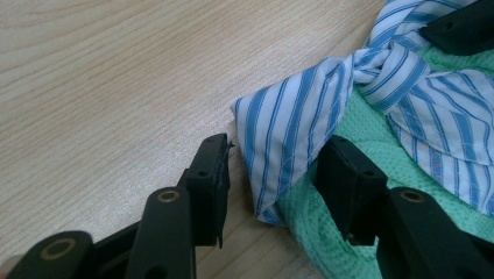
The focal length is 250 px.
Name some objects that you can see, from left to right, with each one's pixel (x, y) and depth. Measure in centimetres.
green knitted fabric: [304, 210], 10.2 cm
blue striped cloth: [444, 121], 9.9 cm

